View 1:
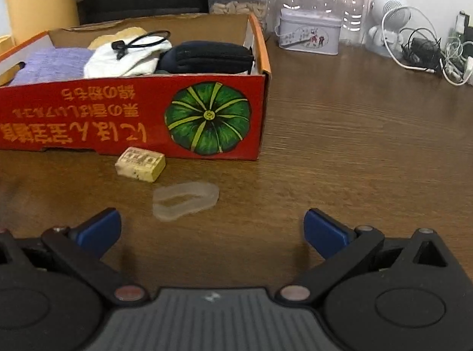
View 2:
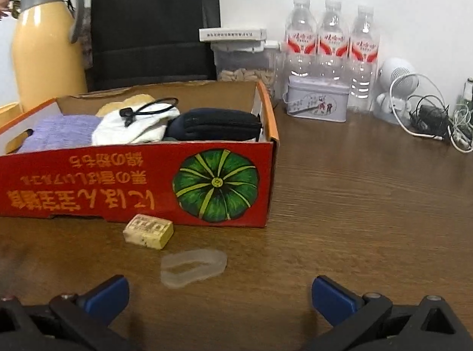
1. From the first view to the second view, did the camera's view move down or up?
up
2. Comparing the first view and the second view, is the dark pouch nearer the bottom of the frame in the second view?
yes
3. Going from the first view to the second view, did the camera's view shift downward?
no
